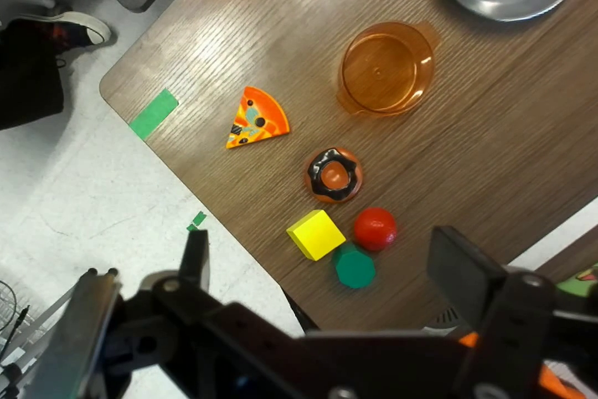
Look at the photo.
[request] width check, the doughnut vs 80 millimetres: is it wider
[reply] no
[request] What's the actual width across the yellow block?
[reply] 46 millimetres
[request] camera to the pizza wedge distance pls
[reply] 422 millimetres
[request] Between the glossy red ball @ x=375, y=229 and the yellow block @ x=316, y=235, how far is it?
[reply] 59 millimetres
